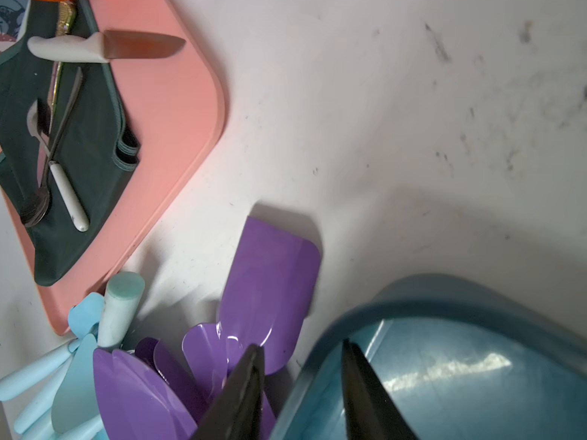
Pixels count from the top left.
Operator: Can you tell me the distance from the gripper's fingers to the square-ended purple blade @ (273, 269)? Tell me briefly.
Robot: From the fingertips, the distance to the square-ended purple blade @ (273, 269) comes to 5.9 centimeters.
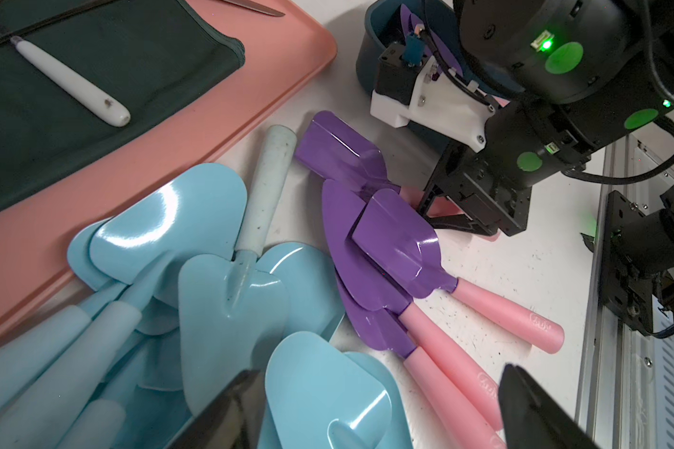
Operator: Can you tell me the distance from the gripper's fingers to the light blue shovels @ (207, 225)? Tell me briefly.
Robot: From the fingertips, the distance to the light blue shovels @ (207, 225) comes to 17.2 centimeters.
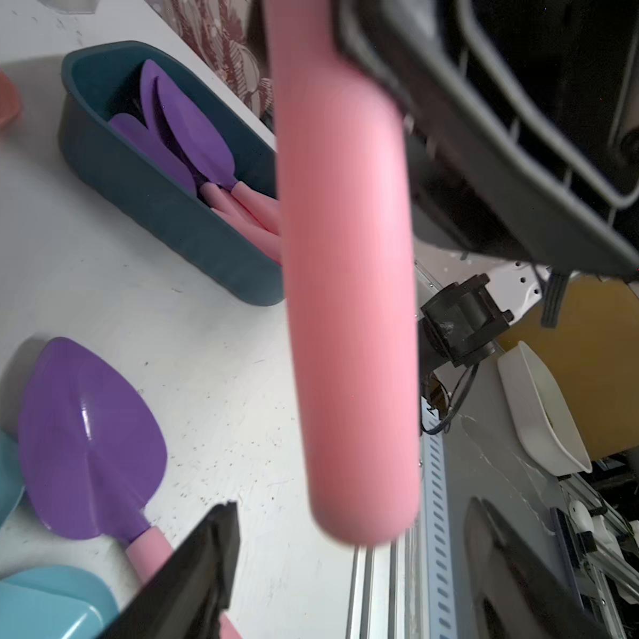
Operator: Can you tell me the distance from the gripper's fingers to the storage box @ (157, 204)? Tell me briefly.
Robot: From the fingertips, the distance to the storage box @ (157, 204) comes to 27.5 centimeters.
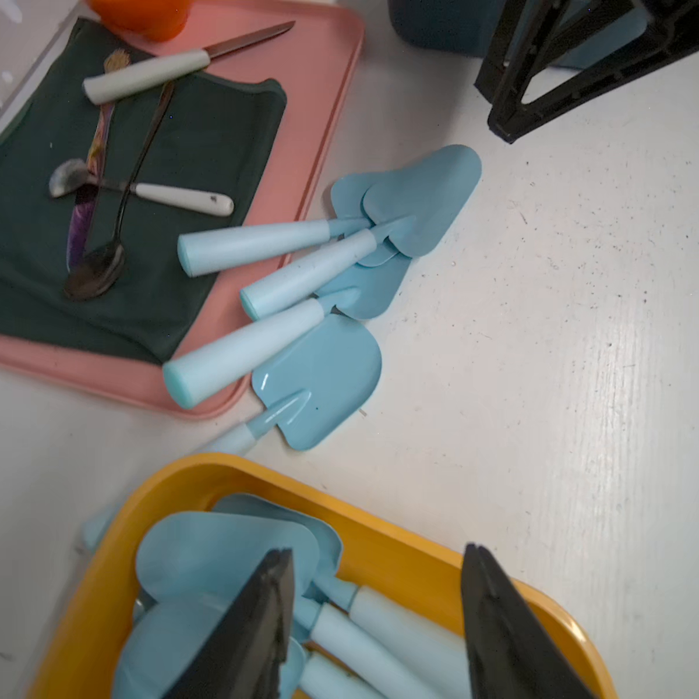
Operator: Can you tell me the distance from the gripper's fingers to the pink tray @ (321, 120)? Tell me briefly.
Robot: From the fingertips, the distance to the pink tray @ (321, 120) comes to 35.0 centimeters.
